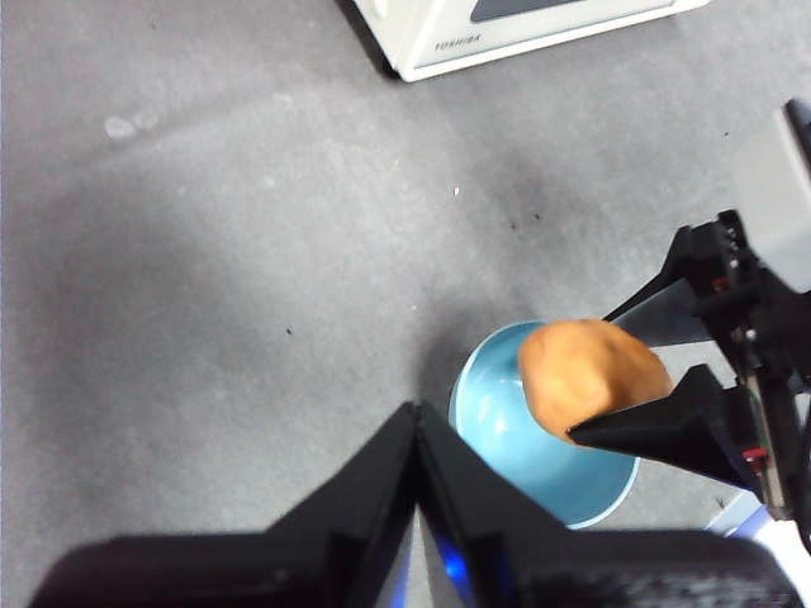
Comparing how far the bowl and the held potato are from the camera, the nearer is the held potato.
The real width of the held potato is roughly 62 millimetres.
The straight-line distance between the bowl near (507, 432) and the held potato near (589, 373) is 127 millimetres.
